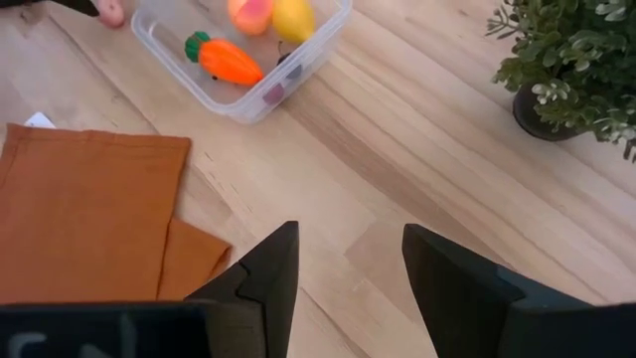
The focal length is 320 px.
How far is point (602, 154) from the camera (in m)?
0.286
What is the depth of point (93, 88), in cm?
39.0
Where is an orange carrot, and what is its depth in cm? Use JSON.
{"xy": [228, 60], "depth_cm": 32.5}
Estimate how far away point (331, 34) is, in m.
0.296
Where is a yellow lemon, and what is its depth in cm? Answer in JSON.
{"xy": [293, 16], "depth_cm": 32.8}
